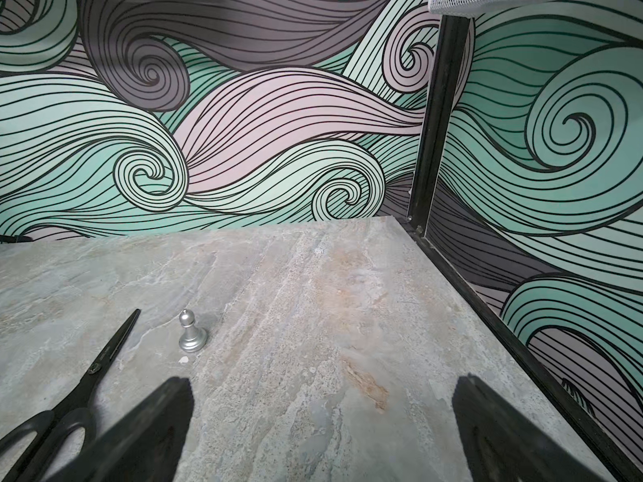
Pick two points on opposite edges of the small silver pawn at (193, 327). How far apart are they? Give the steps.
Physical size ≈ 4.0 cm
Opposite edges: (193, 311), (193, 352)
Apparent size = 352 − 311 = 41 px
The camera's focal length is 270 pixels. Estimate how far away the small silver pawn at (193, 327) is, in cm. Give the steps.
Depth = focal length × physical size ÷ apparent size = 270 × 4.0 ÷ 41 = 26.3 cm
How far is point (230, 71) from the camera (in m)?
0.41
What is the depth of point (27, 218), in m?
0.46
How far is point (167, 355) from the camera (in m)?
0.27
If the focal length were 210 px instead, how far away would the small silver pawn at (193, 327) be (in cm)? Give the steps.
Depth = focal length × physical size ÷ apparent size = 210 × 4.0 ÷ 41 = 20.5 cm
